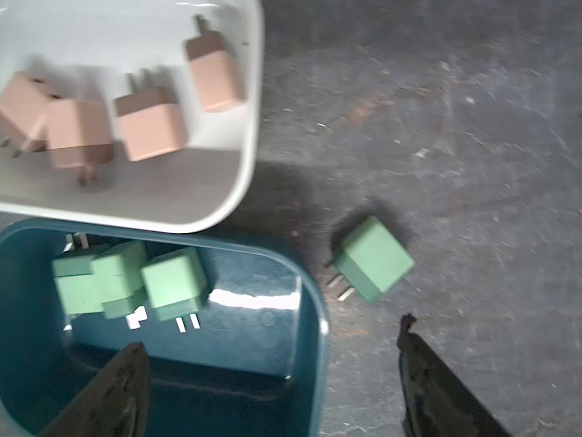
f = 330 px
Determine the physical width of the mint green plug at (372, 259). 4.5 cm
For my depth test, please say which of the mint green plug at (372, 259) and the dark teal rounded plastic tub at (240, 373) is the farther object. the dark teal rounded plastic tub
